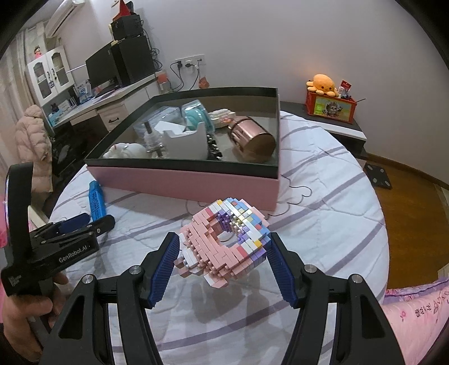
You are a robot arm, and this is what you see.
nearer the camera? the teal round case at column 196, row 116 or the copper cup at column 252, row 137 the copper cup
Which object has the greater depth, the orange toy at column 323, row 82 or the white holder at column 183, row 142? the orange toy
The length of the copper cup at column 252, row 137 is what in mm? about 69mm
